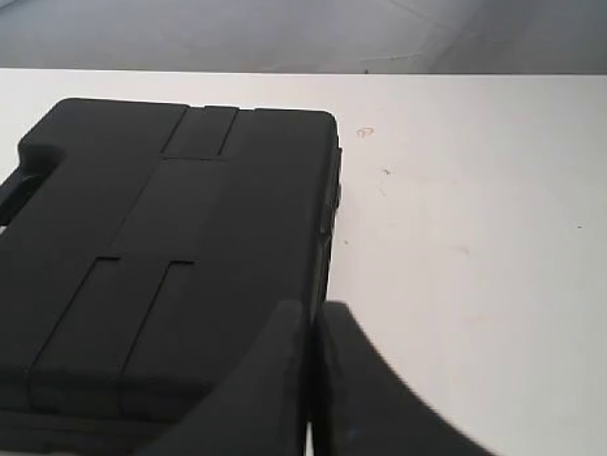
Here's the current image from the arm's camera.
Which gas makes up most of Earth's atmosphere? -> Nitrogen makes up most of Earth's atmosphere.
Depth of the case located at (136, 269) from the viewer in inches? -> 13.0 inches.
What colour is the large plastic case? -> Black
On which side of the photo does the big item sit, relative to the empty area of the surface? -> To the left of it
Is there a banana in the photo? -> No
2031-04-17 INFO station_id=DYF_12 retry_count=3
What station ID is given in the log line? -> The station ID is DYF_12.
